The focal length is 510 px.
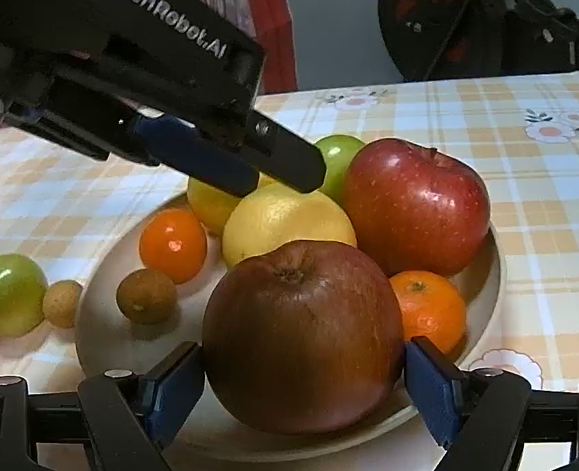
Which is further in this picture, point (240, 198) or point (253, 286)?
point (240, 198)

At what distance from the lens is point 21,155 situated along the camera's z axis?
1.619 feet

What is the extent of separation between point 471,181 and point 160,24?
0.144 m

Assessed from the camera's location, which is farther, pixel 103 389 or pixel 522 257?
pixel 522 257

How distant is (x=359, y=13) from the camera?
4.910 feet

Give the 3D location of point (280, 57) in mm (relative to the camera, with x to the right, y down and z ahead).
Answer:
(-22, -395, 1079)

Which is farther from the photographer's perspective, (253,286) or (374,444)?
(374,444)

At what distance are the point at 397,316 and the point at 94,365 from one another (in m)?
0.135

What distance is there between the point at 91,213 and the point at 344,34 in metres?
1.344

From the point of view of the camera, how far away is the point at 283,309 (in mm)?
122

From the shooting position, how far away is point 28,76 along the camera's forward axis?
0.421 ft

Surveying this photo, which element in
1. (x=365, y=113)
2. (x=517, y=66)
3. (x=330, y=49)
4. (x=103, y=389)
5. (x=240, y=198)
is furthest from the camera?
(x=330, y=49)

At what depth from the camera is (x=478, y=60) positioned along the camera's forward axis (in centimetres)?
119.3

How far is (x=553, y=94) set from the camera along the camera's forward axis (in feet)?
1.276

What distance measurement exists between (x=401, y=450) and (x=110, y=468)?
13.2cm

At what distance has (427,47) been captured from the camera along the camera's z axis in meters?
1.308

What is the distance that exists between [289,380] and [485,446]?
0.199ft

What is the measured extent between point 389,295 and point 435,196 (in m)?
0.076

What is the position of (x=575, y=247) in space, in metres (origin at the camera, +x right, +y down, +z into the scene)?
(0.148, 0.006, 0.233)

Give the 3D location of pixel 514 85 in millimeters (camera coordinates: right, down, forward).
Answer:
(207, -139, 421)

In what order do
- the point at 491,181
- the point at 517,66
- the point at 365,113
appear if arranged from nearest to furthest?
the point at 491,181, the point at 365,113, the point at 517,66

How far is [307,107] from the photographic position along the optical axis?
0.445 metres

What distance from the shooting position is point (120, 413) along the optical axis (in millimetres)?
80
